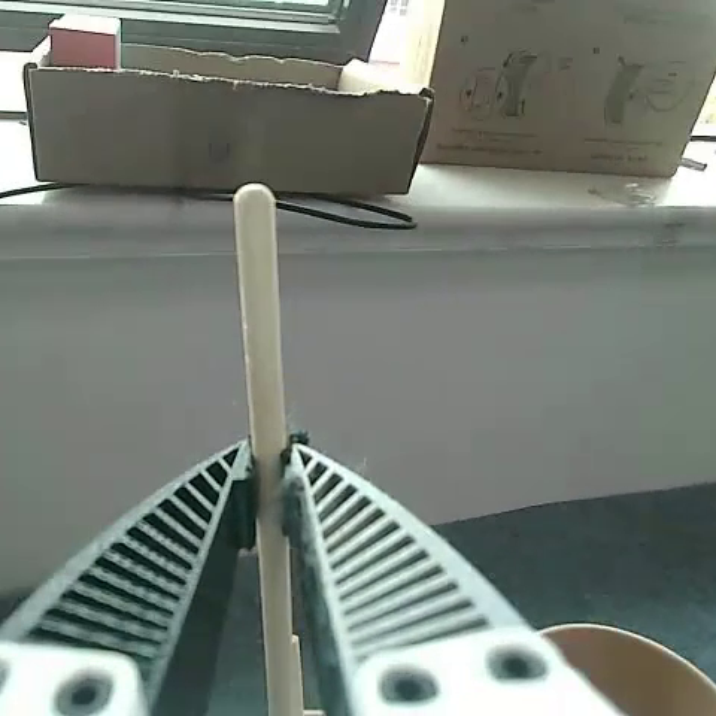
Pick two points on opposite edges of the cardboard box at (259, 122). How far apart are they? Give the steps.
Physical span ~ 17.1 cm
Edge pixels: (28, 110), (424, 131)
Apparent span = sqrt((424 - 28)**2 + (131 - 110)**2) = 397 px
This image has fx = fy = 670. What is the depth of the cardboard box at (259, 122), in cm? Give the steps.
Distance from the camera = focal length * physical span / apparent span = 670 * 17.1 / 397 = 28.9 cm
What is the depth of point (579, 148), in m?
0.412
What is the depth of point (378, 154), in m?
0.313
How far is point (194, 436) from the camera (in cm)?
42.8
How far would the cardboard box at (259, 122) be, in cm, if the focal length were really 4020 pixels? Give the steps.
Distance from the camera = focal length * physical span / apparent span = 4020 * 17.1 / 397 = 173.2 cm
